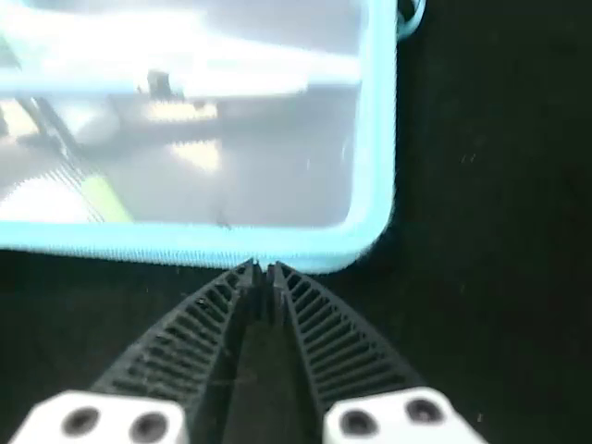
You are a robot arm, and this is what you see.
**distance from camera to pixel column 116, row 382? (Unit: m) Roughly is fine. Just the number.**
0.09

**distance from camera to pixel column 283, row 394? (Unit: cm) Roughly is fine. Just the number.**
16

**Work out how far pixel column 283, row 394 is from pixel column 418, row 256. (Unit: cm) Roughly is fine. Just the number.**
8

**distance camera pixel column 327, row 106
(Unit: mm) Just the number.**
184

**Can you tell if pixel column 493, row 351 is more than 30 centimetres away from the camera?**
no

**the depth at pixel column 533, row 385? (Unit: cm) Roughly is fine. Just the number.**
16

